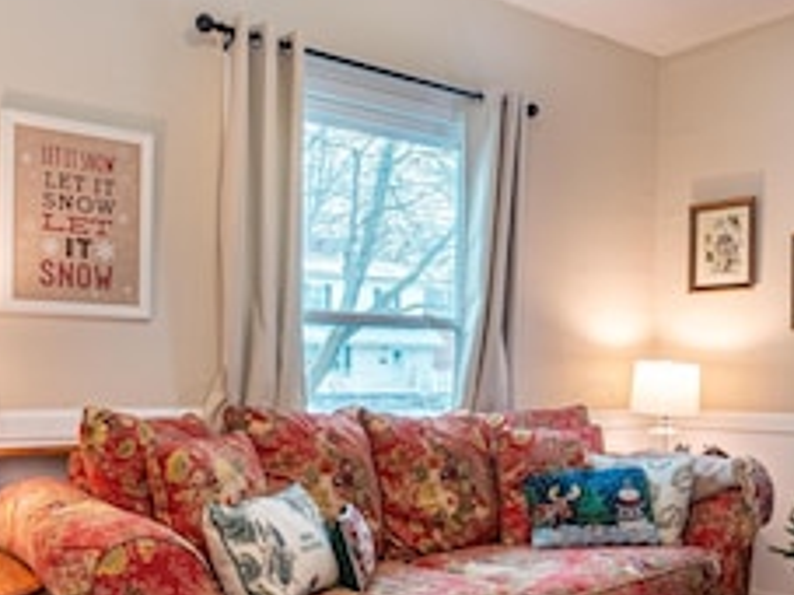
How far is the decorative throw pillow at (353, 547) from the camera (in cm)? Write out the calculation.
Edge pixels: (345, 503), (362, 591)
Real span ~ 25.5 cm
Span in pixels = sqrt((362 - 345)**2 + (591 - 503)**2) = 90 px
Focal length ~ 880 px
Depth = focal length * real span / span in pixels = 880 * 25.5 / 90 = 249.3 cm
